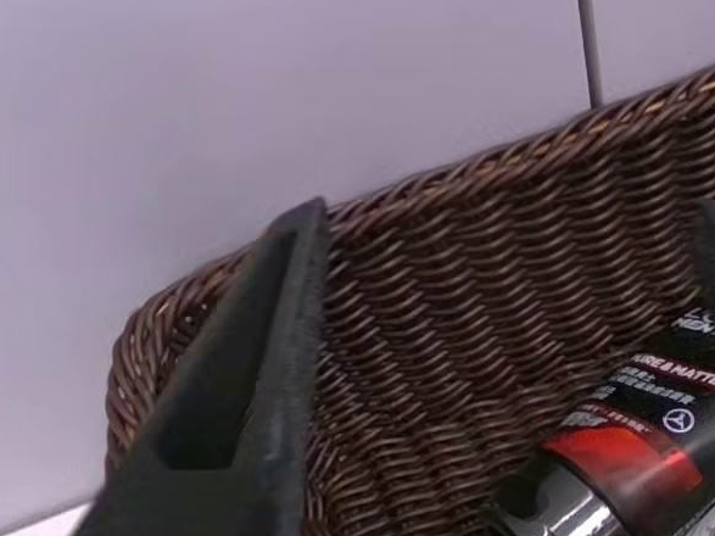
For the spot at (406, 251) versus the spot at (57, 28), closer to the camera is the spot at (57, 28).
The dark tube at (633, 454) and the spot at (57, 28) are 202 mm apart.
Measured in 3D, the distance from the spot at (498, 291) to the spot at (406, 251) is 43 mm.
